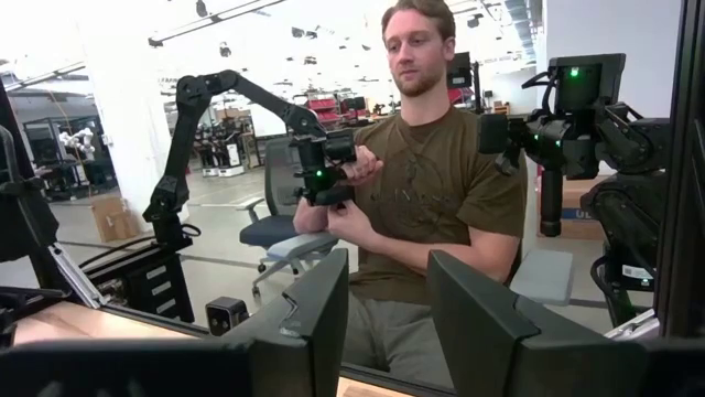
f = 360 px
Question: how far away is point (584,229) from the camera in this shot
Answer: roughly 7.6 ft

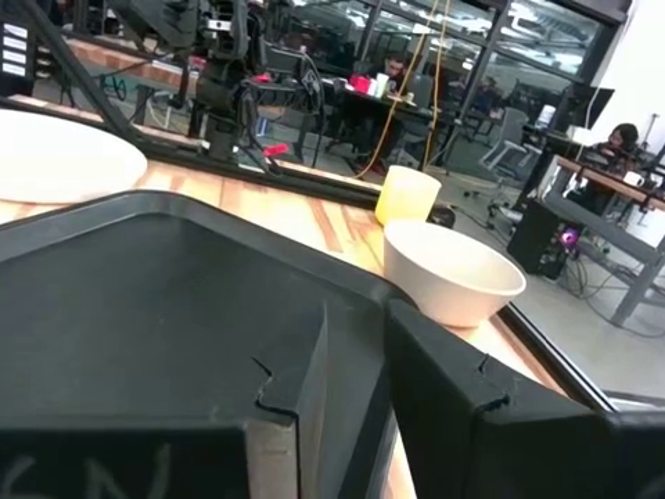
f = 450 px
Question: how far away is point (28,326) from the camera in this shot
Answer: roughly 1.0 ft

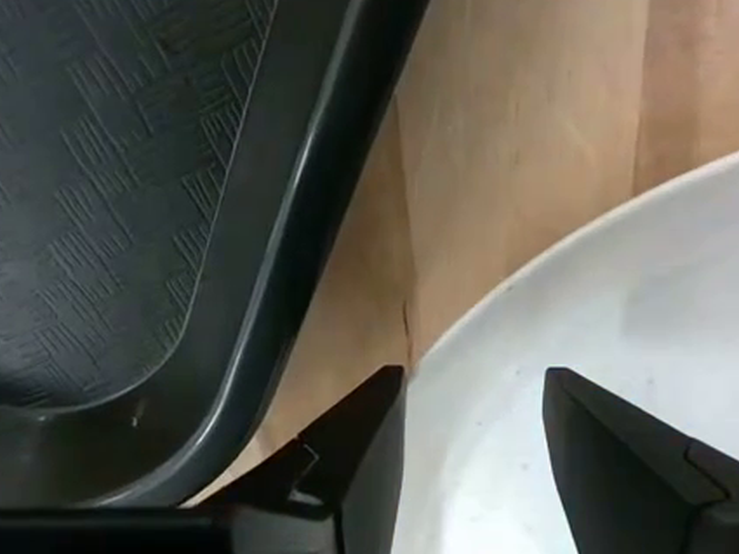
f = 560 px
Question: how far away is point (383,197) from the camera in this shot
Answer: roughly 0.4 ft

